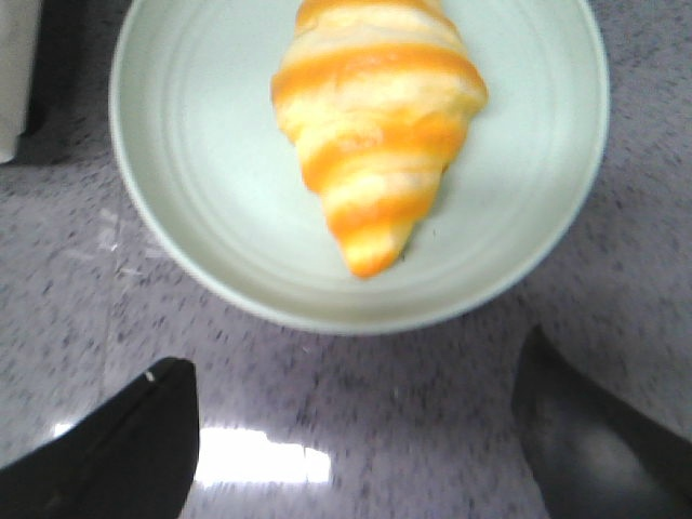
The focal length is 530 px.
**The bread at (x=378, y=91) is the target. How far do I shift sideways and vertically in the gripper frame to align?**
right: 0.009 meters; up: 0.056 meters

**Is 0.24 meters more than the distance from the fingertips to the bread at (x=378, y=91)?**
yes

